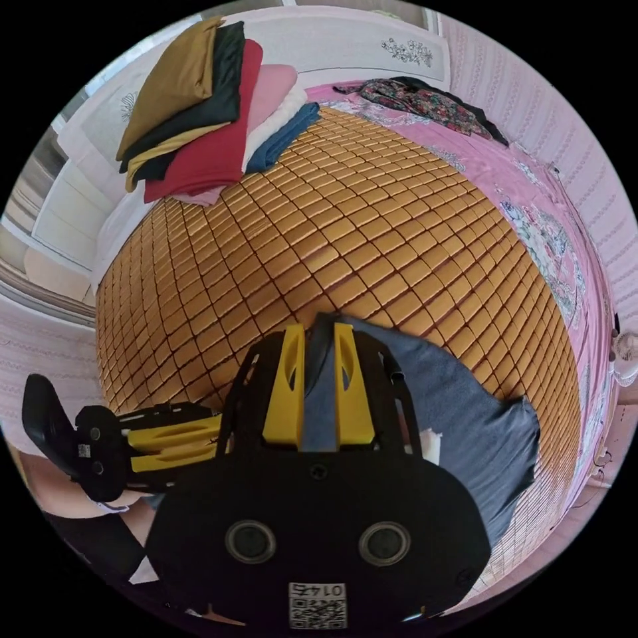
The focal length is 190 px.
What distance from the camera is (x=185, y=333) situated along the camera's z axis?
0.21 metres

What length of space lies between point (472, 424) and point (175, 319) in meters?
0.40

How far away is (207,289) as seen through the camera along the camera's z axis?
0.22m

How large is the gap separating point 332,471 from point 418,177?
37.3cm

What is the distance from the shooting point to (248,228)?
23.1 centimetres

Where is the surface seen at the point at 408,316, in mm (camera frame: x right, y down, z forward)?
(93, -9, 186)

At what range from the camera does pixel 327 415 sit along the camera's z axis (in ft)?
0.56

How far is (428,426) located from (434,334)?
98mm

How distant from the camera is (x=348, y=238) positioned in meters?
0.21

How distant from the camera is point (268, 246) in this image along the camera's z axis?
0.720ft

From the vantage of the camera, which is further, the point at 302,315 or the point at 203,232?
the point at 203,232

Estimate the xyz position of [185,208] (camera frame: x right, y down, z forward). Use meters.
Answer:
(-0.267, -0.229, 0.268)

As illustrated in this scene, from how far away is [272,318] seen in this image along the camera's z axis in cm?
19.9

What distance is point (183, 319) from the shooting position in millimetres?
212

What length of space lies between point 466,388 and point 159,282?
1.481 feet

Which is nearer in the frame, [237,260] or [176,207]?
[237,260]

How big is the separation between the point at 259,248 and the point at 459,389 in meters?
0.29

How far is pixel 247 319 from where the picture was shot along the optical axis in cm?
20.3

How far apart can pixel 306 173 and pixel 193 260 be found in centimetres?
22.6

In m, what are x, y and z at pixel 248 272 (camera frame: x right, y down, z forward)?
(-0.089, -0.063, 0.215)

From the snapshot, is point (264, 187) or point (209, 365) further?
point (264, 187)
